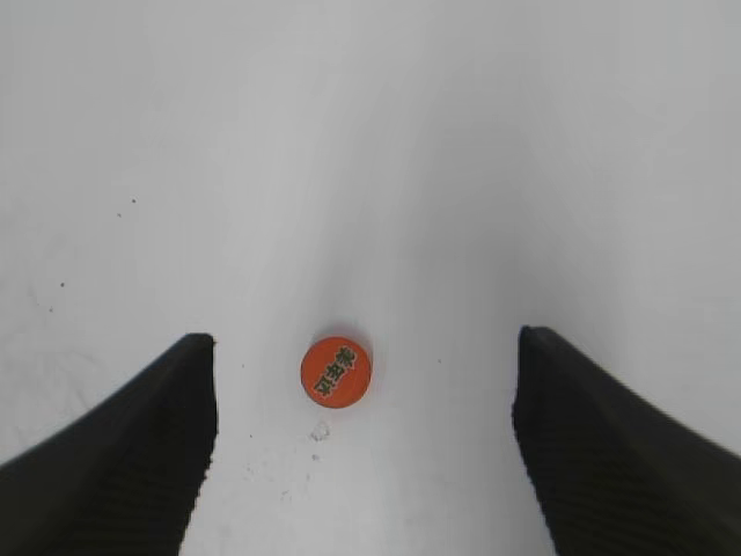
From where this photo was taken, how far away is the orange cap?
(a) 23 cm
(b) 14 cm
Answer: (a) 23 cm
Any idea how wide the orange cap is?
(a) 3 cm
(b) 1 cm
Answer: (a) 3 cm
